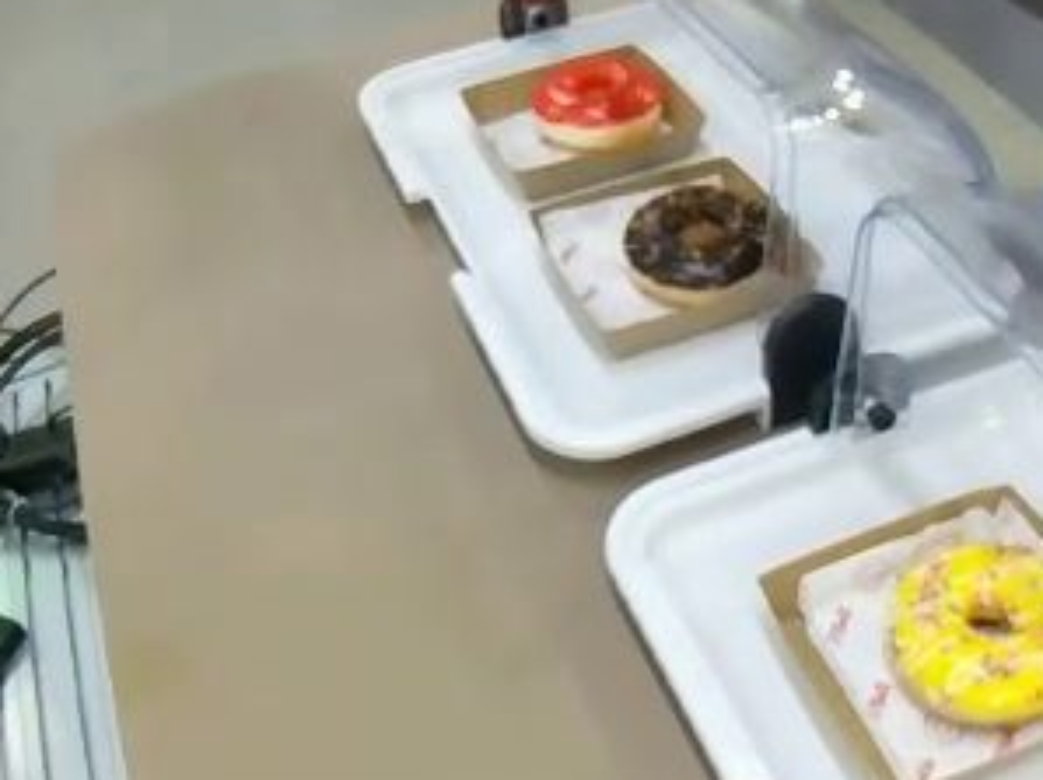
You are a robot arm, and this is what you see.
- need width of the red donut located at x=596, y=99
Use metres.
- 0.091 m, roughly.
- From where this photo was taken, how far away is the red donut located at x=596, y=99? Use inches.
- That's 33.6 in.
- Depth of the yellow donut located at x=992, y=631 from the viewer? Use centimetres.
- 54.7 cm or so.
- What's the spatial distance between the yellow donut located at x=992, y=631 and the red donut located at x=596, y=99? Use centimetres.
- About 49.6 cm apart.
